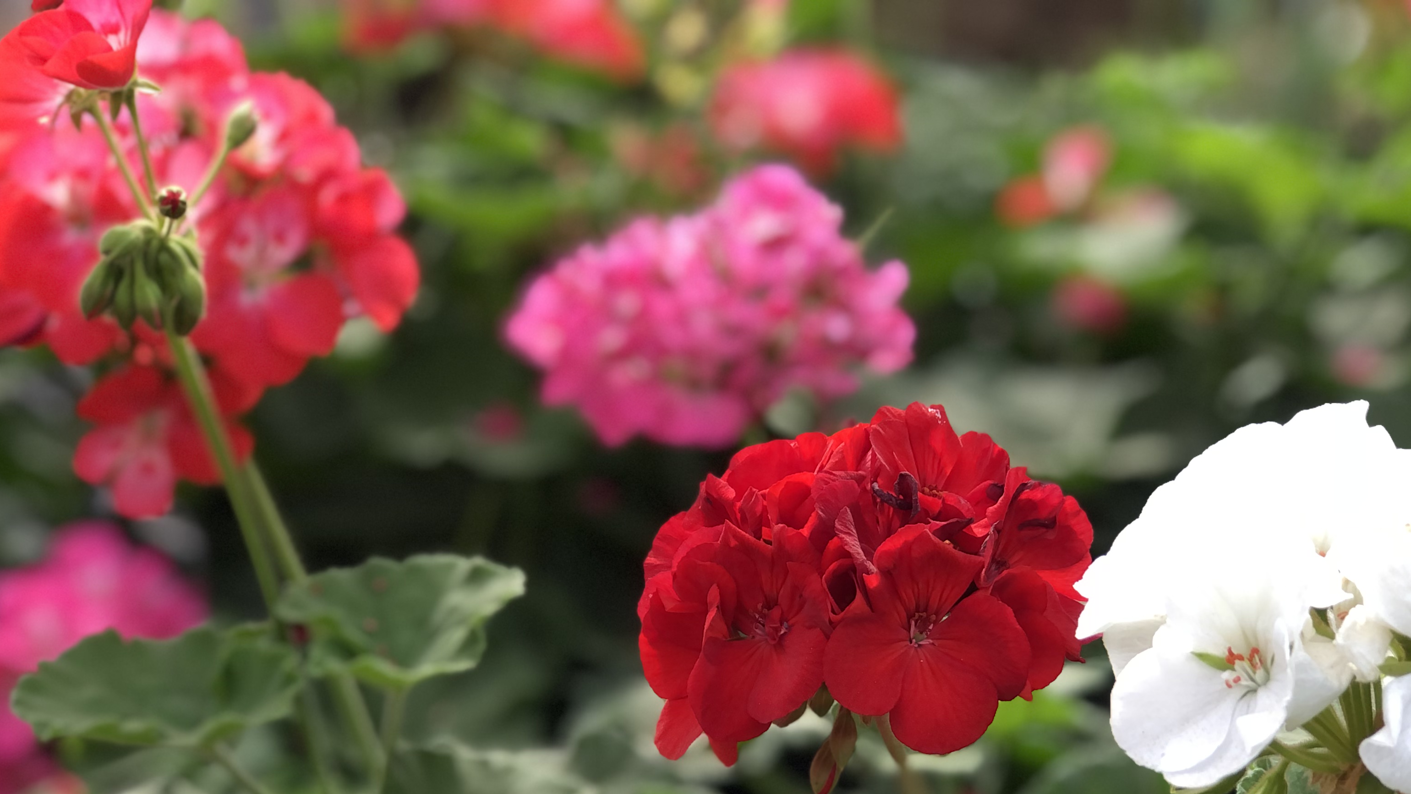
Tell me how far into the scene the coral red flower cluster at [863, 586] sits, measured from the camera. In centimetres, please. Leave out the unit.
42.3
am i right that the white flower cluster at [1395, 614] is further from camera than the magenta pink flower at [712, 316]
no
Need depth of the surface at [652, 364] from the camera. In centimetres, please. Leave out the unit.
69.1
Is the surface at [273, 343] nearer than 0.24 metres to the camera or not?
no
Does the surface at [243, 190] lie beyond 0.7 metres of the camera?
no
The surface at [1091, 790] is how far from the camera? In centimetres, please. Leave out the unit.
71.3
